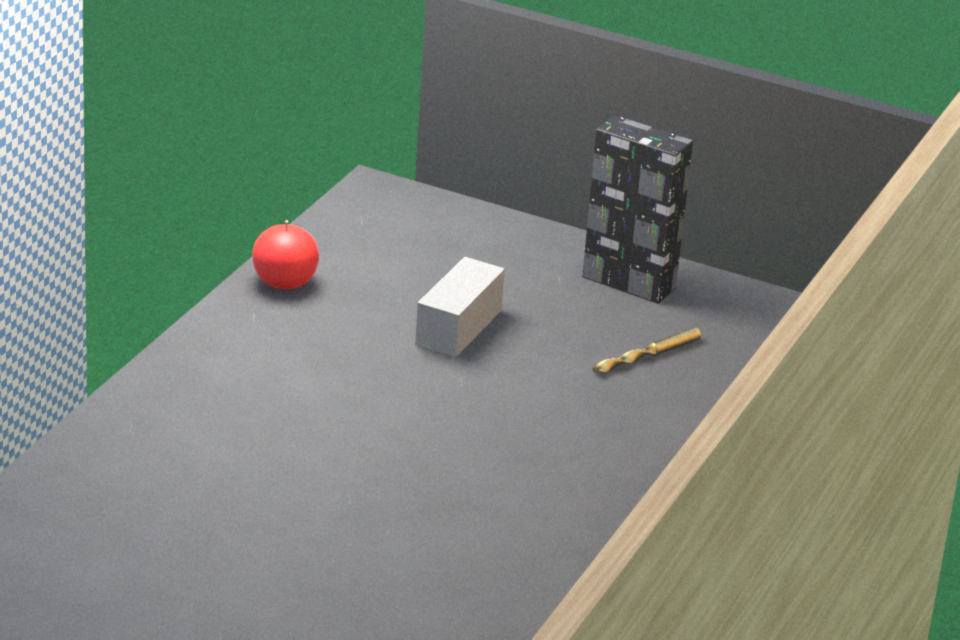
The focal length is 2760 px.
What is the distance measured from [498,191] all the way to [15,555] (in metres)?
0.936

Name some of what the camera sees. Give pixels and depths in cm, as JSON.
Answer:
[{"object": "block", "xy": [459, 306], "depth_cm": 260.7}]

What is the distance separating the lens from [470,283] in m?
2.645

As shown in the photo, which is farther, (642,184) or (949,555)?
(949,555)

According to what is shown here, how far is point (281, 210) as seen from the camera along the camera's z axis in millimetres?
4736

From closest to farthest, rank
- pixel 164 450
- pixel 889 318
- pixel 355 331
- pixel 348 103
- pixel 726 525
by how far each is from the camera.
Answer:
pixel 726 525, pixel 889 318, pixel 164 450, pixel 355 331, pixel 348 103

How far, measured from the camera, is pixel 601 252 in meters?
2.736

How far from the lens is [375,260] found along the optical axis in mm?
2765

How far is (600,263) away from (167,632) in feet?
2.305

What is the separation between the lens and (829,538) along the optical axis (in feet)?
7.576

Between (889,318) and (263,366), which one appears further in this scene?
(263,366)

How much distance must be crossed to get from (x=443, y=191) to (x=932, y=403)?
1.990ft

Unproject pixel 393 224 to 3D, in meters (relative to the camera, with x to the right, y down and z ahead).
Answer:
(-0.089, -0.098, 2.830)

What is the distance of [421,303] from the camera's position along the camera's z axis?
260.8 centimetres

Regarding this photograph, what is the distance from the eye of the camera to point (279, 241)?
2.673 m

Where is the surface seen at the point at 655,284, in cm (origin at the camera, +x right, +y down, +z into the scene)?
(17.3, -3.5, 271.8)

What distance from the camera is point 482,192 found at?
10.132 feet

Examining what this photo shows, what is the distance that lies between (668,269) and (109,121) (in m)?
2.431
